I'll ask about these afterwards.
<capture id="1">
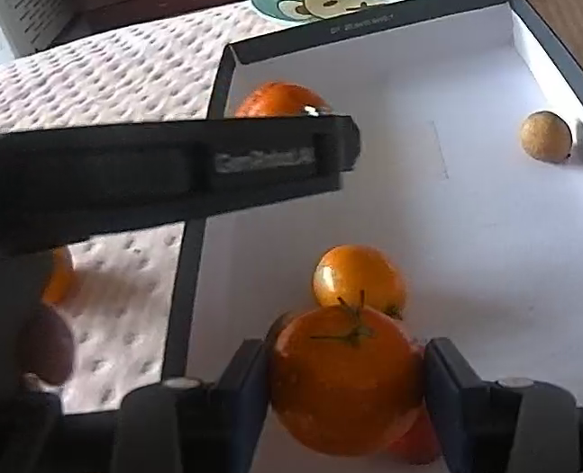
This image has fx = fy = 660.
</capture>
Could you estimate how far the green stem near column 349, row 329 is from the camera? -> 13.0 centimeters
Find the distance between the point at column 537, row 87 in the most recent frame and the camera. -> 33.7 centimeters
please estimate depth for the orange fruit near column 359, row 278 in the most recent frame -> 23.0 centimeters
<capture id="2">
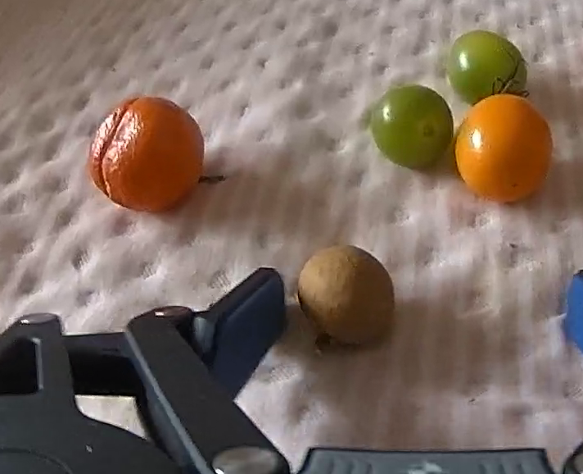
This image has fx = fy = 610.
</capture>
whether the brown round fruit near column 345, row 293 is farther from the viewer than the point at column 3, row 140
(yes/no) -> no
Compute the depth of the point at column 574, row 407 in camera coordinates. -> 13.8 centimeters
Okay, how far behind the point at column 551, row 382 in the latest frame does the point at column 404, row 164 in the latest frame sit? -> 5.4 centimeters
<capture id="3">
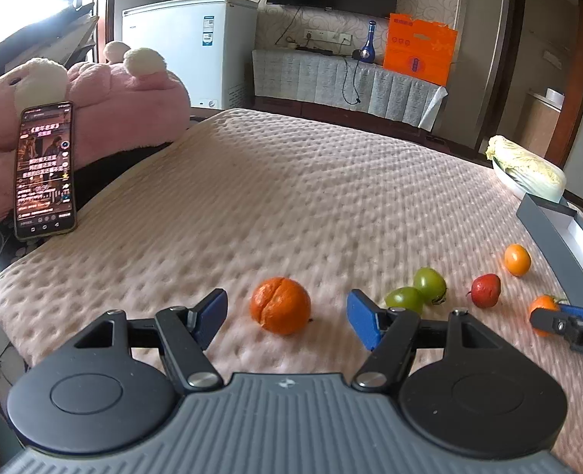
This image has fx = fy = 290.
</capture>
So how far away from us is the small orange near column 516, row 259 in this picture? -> 24.2 centimeters
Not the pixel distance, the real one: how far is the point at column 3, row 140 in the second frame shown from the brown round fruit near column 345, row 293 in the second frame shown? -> 17.4 centimeters
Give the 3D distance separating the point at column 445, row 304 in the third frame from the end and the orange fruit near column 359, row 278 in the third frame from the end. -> 4.1 centimeters
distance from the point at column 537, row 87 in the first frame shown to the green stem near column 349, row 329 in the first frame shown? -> 25.9 centimeters
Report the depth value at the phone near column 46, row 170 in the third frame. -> 22.1 centimeters
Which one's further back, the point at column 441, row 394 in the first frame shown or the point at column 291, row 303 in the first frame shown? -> the point at column 291, row 303 in the first frame shown
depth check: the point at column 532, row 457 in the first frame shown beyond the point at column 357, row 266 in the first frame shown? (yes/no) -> no
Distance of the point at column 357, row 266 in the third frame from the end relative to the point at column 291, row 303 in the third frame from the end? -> 4.7 centimeters
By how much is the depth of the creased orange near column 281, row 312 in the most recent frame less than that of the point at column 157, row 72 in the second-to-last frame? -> 8.7 centimeters
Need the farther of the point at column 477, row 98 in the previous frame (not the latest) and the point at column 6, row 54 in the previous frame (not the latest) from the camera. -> the point at column 6, row 54 in the previous frame (not the latest)
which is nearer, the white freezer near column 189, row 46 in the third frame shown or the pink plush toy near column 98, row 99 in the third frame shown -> the pink plush toy
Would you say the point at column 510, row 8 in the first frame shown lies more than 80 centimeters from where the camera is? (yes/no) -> no
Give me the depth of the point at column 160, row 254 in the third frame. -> 22.8 centimeters
